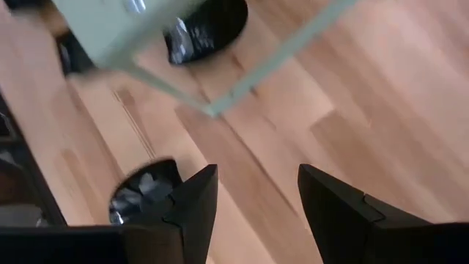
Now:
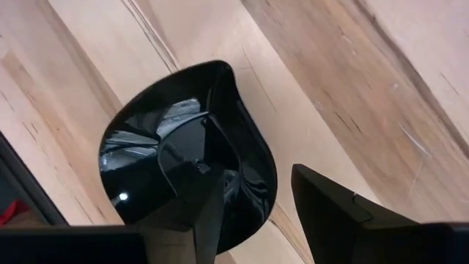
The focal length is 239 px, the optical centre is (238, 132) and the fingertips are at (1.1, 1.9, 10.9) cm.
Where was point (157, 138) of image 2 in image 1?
[141, 191]
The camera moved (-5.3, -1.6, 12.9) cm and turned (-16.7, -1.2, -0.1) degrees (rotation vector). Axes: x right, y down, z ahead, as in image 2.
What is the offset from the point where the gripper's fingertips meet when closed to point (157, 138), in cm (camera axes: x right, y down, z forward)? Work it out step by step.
In image 1: (141, 191)
Lens distortion: small, but the shift is too small to rely on once the turn is undone
Depth by eye ≈ 11.1 cm
Right of the camera = (x - centre x) * depth / focal length = (157 - 238) * 11.1 / 239 = -3.8 cm
Down from the camera = (y - centre y) * depth / focal length = (138 - 132) * 11.1 / 239 = 0.3 cm
Offset = (right, down, depth) - fingertips = (-3.8, 0.3, 11.1) - (1.1, 1.9, 10.9) = (-4.9, -1.6, 0.2) cm
Would the fingertips close on that exact spot? maybe
